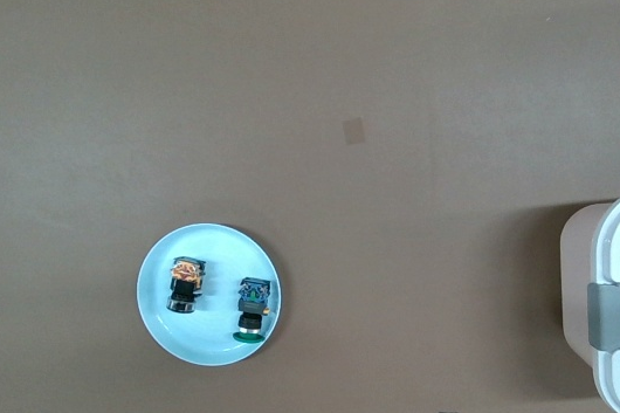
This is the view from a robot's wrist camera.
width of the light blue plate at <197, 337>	18.2 centimetres
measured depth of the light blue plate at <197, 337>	59.2 centimetres
